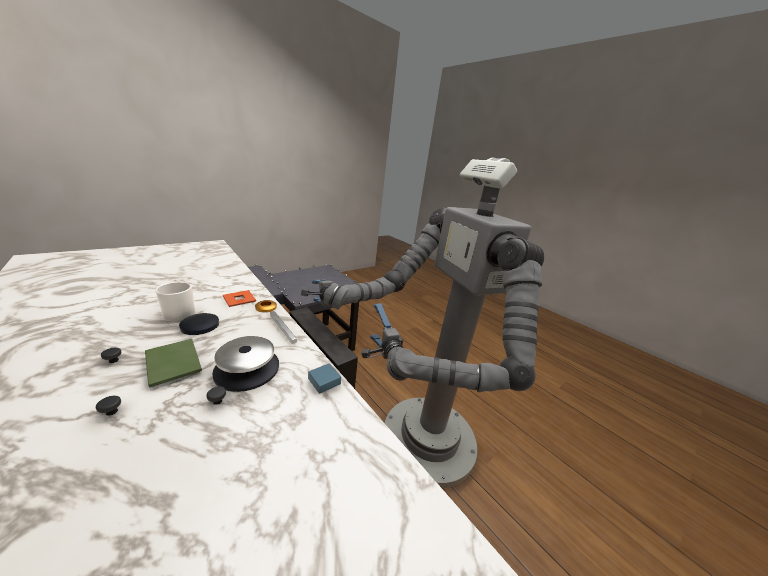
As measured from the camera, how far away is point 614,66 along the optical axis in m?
2.59

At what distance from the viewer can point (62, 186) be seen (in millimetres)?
1940

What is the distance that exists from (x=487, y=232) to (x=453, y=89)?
3920 millimetres

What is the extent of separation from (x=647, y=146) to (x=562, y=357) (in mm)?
2059

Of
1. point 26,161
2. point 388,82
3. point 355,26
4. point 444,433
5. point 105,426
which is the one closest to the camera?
point 105,426

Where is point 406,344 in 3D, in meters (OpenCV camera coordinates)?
(0.198, 0.498, 2.459)

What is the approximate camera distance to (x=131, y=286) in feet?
3.28

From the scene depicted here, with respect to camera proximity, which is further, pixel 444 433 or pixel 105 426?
pixel 444 433

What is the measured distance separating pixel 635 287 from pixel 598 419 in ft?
5.27

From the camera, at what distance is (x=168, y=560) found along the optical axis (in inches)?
14.68

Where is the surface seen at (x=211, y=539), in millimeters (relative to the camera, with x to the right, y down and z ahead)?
(-246, 358, 397)

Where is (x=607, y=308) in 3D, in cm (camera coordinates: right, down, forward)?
(238.8, 21.9, 297.9)

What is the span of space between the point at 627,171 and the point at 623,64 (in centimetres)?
94.6

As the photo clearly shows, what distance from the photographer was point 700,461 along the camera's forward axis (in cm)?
171.4

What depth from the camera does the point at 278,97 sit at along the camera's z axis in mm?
2537

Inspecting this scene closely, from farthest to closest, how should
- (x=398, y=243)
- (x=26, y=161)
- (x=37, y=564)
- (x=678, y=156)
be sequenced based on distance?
(x=398, y=243) > (x=678, y=156) > (x=26, y=161) > (x=37, y=564)

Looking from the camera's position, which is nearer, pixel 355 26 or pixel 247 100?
pixel 247 100

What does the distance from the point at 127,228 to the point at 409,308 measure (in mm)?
2581

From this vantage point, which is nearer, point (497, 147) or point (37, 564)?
point (37, 564)

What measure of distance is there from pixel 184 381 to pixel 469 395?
1808 mm

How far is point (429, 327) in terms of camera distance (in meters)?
2.76

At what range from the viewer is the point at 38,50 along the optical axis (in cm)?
167.3

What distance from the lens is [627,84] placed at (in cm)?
254.7
